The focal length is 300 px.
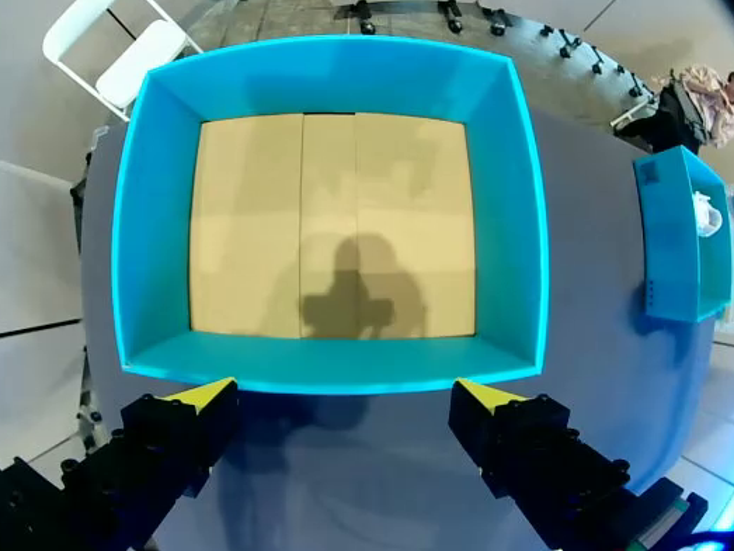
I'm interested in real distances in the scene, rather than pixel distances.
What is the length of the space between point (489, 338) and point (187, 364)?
1.012 feet

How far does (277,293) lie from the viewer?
1.087ft

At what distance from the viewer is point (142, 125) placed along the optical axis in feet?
0.647

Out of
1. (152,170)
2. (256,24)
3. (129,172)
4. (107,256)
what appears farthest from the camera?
(256,24)

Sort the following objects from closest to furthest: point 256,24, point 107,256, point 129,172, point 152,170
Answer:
point 129,172 → point 152,170 → point 107,256 → point 256,24

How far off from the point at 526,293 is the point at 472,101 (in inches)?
8.85

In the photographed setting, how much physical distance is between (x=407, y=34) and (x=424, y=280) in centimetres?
146.3

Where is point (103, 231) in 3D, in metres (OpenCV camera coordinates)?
(-0.399, -0.066, 0.315)

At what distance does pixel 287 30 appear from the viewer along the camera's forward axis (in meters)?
1.090

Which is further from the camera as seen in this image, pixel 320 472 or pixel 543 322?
pixel 320 472

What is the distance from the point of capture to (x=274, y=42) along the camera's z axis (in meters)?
0.193

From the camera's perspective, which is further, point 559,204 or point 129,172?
point 559,204

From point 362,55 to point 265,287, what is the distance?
0.270 m

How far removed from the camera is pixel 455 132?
0.345m

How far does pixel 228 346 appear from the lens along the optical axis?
0.279 metres

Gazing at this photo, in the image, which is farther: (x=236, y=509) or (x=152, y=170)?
(x=236, y=509)

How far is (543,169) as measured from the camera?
36.2cm

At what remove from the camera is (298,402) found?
0.340 m

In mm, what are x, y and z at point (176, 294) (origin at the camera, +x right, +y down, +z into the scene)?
(-220, 23, 292)

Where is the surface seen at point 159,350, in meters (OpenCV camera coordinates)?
(-0.201, 0.075, 0.232)

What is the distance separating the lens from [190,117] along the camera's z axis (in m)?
0.286

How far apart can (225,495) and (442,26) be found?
1.986 meters

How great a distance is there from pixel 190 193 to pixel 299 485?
428 mm
